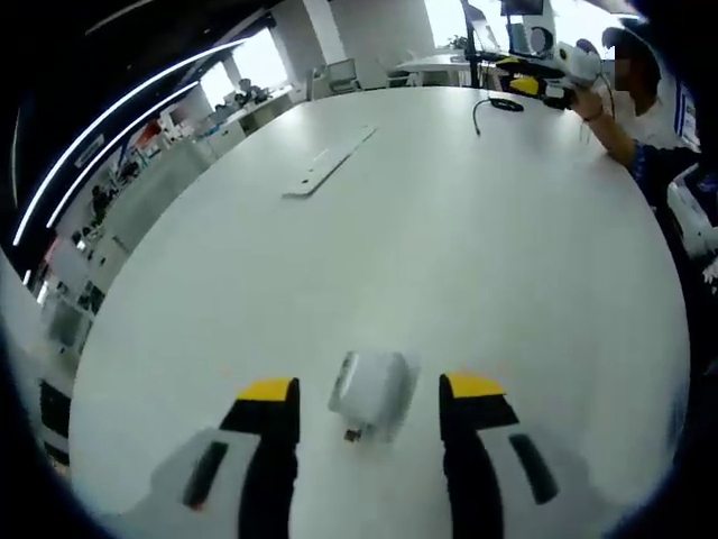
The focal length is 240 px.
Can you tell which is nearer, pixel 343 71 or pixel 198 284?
pixel 198 284

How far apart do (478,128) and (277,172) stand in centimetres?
40.2

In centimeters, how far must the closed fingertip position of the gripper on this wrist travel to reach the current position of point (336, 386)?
2.3

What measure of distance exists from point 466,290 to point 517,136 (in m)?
0.37

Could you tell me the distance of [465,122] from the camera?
388 millimetres

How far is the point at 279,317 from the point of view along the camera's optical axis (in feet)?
0.67

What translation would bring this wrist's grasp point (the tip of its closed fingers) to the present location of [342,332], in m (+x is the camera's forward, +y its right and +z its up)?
(0.058, -0.015, 0.000)

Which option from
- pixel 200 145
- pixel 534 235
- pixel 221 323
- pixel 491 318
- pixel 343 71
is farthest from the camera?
pixel 343 71

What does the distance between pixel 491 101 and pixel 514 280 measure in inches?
23.23

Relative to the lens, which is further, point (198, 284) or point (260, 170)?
point (260, 170)

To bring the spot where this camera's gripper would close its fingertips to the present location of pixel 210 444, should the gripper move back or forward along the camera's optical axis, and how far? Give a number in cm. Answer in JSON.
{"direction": "back", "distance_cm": 7.7}

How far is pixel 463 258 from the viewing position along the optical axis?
198 millimetres

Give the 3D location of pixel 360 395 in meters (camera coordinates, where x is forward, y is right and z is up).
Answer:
(0.116, -0.002, -0.069)

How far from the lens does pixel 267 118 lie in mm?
2381

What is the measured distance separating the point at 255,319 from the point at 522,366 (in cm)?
23.4

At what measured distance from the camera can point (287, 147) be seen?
0.50 m

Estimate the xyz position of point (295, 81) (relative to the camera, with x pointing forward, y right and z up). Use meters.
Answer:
(3.410, -1.354, 3.660)

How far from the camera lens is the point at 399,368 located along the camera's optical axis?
0.420ft

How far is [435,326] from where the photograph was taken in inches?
6.60

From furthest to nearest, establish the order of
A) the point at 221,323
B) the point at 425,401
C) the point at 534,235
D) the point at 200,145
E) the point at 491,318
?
the point at 200,145, the point at 221,323, the point at 534,235, the point at 491,318, the point at 425,401

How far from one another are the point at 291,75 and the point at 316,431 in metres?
5.33

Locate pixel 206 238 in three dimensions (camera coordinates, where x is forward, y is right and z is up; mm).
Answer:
(336, -269, 51)

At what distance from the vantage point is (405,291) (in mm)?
193

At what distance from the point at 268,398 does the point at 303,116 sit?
893 mm

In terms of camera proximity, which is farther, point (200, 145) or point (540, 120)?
point (200, 145)

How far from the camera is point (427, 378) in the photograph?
0.478ft

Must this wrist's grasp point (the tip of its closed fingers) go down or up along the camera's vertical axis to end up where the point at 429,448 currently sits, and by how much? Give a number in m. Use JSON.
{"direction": "down", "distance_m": 0.065}
